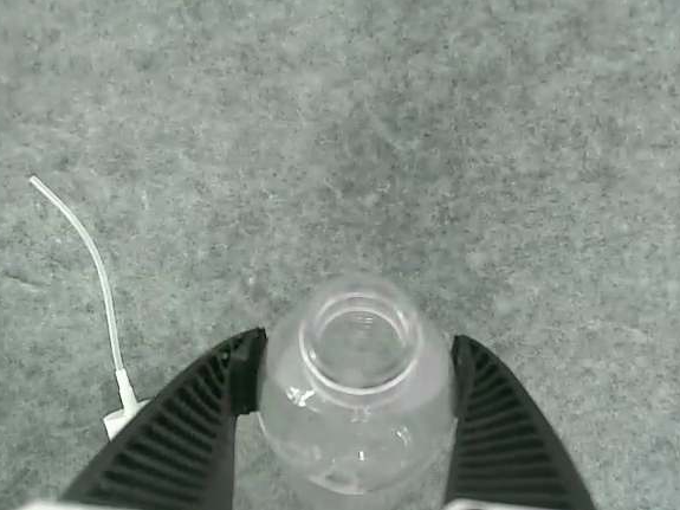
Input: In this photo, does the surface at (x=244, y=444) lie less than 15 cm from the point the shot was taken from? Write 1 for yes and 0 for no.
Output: 0
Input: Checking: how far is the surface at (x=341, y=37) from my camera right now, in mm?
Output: roughly 244 mm
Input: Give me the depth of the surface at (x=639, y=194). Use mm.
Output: roughly 248 mm
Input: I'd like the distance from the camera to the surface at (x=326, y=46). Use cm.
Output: roughly 24.3 cm
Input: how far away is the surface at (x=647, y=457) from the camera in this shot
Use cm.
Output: roughly 24.2 cm
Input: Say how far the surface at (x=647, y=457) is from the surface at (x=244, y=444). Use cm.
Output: roughly 18.3 cm
